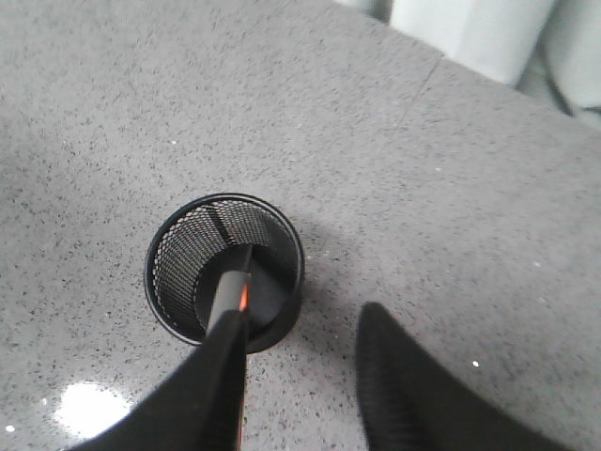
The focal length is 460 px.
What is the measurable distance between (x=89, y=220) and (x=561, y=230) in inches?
14.49

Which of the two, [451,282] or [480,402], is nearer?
[480,402]

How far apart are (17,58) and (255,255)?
0.941 feet

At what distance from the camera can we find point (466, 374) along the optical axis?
1.064ft

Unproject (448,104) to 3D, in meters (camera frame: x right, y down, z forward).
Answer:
(0.125, -0.096, 0.400)

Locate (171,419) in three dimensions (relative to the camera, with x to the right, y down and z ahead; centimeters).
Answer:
(-2.0, 3.0, 6.9)

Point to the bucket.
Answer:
(221,270)

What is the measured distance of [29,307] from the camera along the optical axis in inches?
13.38

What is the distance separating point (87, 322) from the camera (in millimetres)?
336

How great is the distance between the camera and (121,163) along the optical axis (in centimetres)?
38.1

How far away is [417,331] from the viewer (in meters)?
0.335

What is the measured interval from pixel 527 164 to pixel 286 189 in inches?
7.80

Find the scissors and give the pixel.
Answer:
(230,291)

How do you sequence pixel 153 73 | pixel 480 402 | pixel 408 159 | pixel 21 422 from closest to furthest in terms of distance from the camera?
pixel 480 402, pixel 21 422, pixel 408 159, pixel 153 73

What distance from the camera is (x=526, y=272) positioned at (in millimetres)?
349

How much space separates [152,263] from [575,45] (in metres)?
0.394

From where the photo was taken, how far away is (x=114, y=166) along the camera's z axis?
380 mm

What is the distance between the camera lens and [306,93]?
1.328ft

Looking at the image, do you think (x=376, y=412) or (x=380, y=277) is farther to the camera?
(x=380, y=277)
